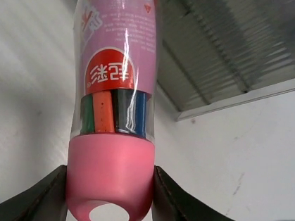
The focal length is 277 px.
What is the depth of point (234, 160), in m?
0.370
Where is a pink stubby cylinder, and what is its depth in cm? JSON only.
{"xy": [111, 110], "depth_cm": 12.8}
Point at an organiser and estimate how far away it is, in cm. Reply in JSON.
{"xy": [234, 39], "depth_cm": 21.3}
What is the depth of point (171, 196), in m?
0.101
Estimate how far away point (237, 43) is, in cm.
21.4
